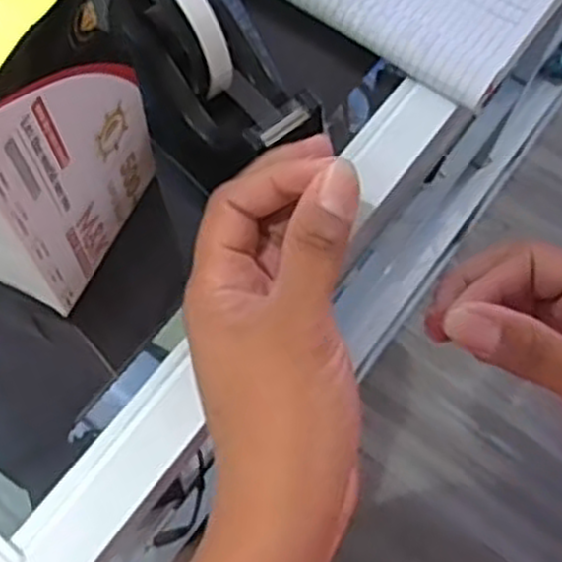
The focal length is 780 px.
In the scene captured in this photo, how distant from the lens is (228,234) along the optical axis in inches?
12.21

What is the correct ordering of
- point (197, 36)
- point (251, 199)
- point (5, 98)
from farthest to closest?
point (197, 36) → point (251, 199) → point (5, 98)

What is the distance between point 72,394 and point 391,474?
0.903 metres

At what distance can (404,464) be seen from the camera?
4.782ft

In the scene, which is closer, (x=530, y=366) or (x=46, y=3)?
(x=46, y=3)

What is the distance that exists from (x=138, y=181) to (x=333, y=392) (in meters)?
0.181

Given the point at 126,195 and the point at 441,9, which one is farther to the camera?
the point at 441,9

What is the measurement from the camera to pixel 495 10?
468mm

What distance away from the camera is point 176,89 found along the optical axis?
0.392 meters

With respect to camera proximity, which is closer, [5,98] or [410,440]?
[5,98]

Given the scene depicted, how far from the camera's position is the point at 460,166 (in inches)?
40.62

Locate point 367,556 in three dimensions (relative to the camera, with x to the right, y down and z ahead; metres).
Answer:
(0.142, 0.449, 1.340)

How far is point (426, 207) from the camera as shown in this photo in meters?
1.022

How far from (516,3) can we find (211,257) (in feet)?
0.943

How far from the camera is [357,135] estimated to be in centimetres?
45.5

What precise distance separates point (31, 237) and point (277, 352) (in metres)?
0.119

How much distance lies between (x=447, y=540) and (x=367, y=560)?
14.7 centimetres

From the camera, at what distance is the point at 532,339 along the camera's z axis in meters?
0.314

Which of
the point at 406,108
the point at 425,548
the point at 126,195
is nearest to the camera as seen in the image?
the point at 126,195

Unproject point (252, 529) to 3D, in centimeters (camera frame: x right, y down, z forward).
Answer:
(-1.0, 8.6, 28.3)

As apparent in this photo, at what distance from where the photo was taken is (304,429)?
28.3cm

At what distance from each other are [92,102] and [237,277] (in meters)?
0.099

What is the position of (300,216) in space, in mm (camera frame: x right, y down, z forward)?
(7, -25, 290)
